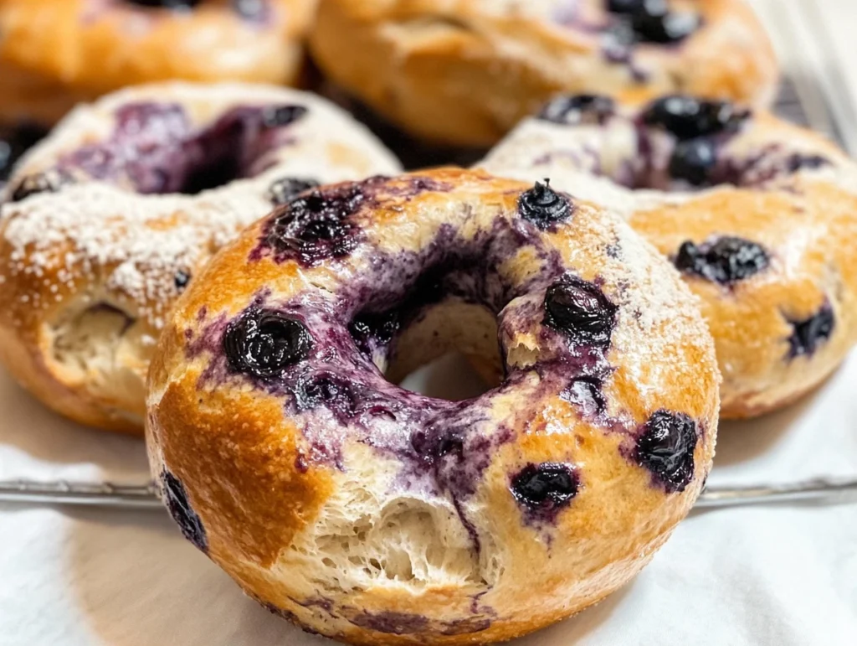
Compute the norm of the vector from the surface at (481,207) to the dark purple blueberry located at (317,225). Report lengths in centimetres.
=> 2.7cm
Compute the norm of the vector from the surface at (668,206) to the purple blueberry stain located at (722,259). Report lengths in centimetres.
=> 1.7cm
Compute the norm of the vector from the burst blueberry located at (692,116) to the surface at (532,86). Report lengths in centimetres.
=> 4.4cm
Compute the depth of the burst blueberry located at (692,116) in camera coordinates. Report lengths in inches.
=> 11.1in
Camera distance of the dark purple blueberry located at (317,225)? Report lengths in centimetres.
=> 22.3cm
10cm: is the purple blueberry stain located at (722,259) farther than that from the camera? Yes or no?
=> yes
